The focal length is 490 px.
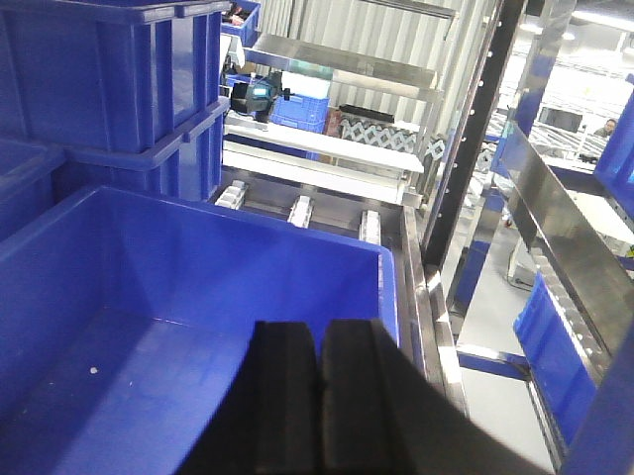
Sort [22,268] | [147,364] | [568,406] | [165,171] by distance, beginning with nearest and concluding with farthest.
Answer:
[22,268] → [147,364] → [165,171] → [568,406]

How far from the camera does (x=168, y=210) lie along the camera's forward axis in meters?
0.56

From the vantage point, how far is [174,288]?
0.60m

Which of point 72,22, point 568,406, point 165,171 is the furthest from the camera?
point 568,406

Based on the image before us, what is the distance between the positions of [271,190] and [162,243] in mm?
485

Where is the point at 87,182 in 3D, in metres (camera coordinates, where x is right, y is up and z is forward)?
(-0.266, 0.045, 0.571)

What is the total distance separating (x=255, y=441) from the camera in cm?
7.5

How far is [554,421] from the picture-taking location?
88.6 cm

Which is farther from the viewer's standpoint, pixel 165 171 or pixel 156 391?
pixel 165 171

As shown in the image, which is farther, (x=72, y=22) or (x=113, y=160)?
(x=113, y=160)

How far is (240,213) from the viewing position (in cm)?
56.5

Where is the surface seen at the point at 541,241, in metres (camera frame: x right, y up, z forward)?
(0.299, -0.027, 0.661)

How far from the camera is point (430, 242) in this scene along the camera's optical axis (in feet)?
2.98

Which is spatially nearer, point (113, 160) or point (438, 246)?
point (113, 160)

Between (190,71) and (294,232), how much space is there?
30.1cm

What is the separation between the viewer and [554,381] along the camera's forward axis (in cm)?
90.5

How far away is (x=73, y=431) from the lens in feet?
1.52

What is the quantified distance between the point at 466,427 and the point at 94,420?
49.7 cm

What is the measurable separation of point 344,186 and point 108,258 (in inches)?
26.02

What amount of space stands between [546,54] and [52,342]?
0.82 metres

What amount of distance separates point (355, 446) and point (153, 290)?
0.57 m

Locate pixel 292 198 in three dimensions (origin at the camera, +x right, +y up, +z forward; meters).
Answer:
(-0.053, 0.049, 1.044)

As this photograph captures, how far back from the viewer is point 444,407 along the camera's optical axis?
3.22 inches
